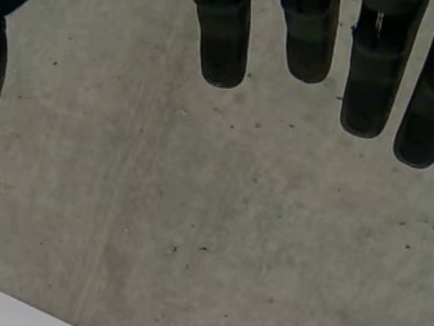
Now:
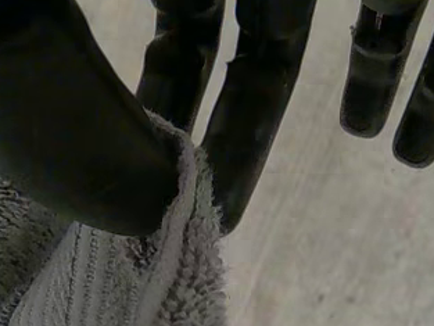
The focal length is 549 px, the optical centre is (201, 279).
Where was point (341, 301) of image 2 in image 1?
[195, 252]
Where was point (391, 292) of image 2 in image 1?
[243, 237]
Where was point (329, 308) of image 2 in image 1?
[184, 259]
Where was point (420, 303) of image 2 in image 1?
[271, 246]
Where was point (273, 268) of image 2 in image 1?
[123, 223]
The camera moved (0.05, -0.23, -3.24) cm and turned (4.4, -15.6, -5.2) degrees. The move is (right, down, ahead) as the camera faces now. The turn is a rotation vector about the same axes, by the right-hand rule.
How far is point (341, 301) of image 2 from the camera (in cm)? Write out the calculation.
In image 1: (195, 252)
Lens distortion: small
With the camera's turn undone = (195, 252) rotated by (-4.4, 15.6, 5.2) degrees = (348, 301)
Shift in x = 348 - 341 = 7 px, too small to triangulate
Depth by eye ≈ 70.2 cm
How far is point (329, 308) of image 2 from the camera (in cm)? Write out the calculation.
In image 1: (184, 259)
Lens distortion: small
With the camera's turn undone = (184, 259) rotated by (-4.4, 15.6, 5.2) degrees = (336, 307)
Shift in x = 336 - 329 = 7 px, too small to triangulate
Depth by eye ≈ 71.1 cm
